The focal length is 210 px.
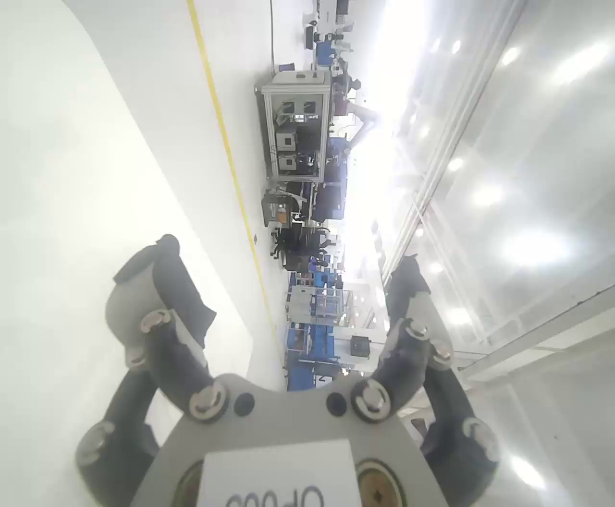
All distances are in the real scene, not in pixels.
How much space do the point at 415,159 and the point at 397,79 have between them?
2.169 metres

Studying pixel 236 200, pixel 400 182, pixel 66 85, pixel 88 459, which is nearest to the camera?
pixel 88 459

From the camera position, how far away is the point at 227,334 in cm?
66.7

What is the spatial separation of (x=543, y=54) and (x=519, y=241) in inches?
111.96

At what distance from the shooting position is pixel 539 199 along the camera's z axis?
304.3 cm

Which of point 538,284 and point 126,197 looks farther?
point 538,284

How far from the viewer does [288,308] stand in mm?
6002

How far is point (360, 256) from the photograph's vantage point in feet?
22.482

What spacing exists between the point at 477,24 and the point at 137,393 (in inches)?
282.07

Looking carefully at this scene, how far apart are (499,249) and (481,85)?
331.0 cm

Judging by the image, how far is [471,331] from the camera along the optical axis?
177.93 inches

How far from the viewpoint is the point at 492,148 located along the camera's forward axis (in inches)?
157.83

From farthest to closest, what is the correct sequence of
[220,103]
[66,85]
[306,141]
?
[306,141] > [220,103] > [66,85]

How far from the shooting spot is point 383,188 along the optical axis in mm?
6153

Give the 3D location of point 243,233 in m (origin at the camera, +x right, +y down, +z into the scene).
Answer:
(-0.648, -0.232, 2.635)

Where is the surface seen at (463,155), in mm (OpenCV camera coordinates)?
(3667, -2108, 4675)

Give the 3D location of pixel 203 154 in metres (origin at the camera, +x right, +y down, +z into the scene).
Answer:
(-0.704, -0.743, 1.639)

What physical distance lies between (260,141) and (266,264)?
2.004m

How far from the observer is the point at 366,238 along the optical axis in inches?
266.06

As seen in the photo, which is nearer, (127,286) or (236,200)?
(127,286)

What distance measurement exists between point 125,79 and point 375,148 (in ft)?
19.870

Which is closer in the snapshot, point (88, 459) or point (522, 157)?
point (88, 459)

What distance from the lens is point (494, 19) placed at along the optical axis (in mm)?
3883
